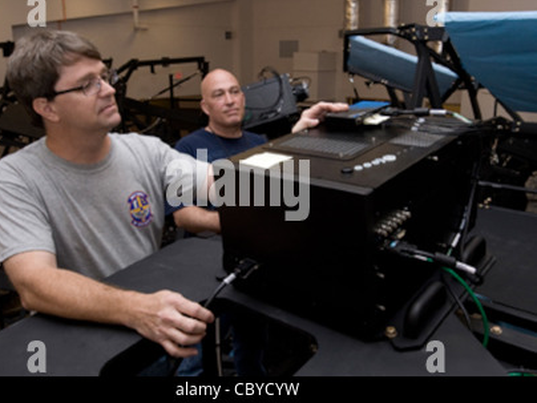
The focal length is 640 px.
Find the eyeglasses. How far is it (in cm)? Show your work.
Pixel: (92, 84)
Opposite edges: (49, 97), (118, 76)
Size in pixels = sqrt((118 - 49)^2 + (97 - 76)^2) = 72 px
Physical size ≈ 17.3 cm
Depth = focal length * physical size / size in pixels = 640 * 17.3 / 72 = 153.8 cm
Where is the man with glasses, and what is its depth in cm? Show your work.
Pixel: (85, 197)
Opposite edges: (35, 35), (170, 354)
Size in pixels = sqrt((170 - 35)^2 + (354 - 35)^2) = 346 px
Physical size ≈ 82.0 cm
Depth = focal length * physical size / size in pixels = 640 * 82.0 / 346 = 151.7 cm
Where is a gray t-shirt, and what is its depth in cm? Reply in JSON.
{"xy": [85, 202], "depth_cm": 151.9}
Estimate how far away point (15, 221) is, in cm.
133.8
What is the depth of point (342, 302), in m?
1.061
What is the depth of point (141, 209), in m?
1.604
